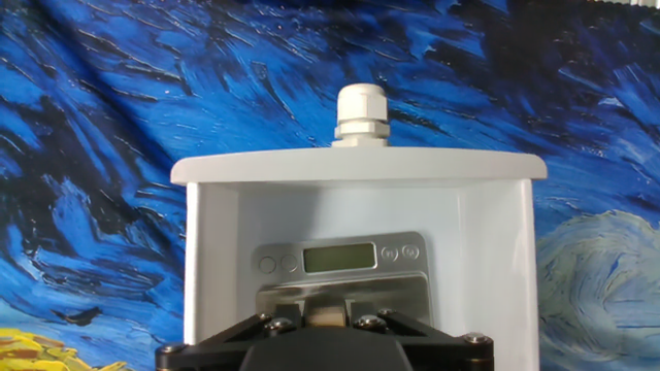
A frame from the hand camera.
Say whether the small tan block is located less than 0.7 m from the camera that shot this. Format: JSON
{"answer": true}

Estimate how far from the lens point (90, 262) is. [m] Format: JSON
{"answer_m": 0.386}

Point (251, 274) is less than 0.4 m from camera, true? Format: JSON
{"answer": true}

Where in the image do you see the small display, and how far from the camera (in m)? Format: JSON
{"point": [340, 257], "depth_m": 0.278}

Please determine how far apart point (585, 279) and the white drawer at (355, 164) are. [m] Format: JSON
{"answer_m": 0.294}

